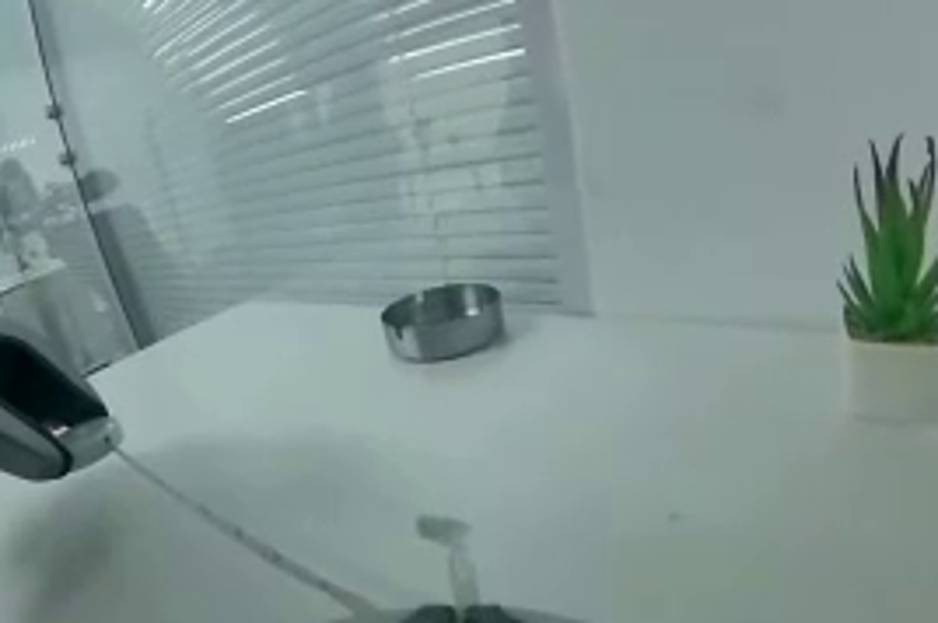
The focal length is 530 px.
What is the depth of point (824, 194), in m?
0.296
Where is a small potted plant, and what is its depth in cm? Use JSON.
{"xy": [901, 376], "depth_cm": 21.6}
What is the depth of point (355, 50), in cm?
47.7
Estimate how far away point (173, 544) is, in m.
0.265
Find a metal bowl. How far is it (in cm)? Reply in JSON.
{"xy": [470, 327], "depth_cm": 42.6}
